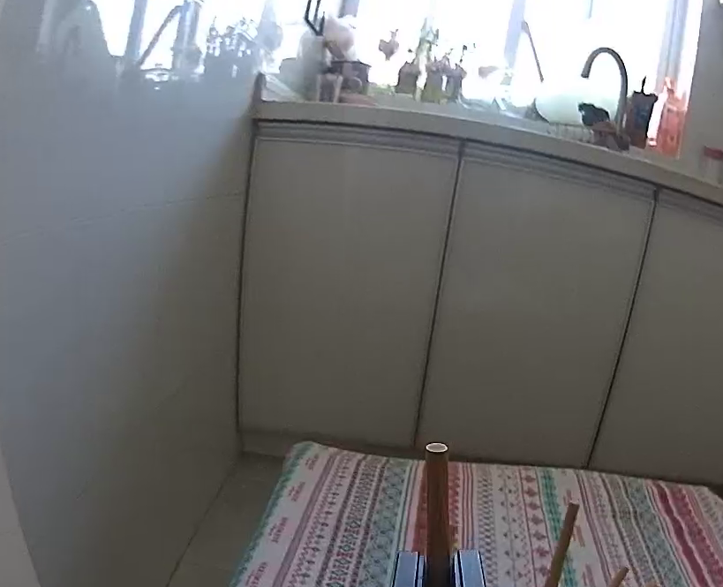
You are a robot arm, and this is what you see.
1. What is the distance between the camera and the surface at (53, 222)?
468 mm
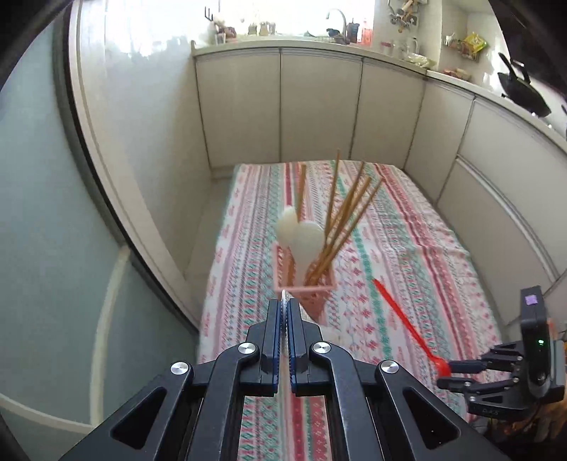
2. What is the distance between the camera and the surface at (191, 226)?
863 mm
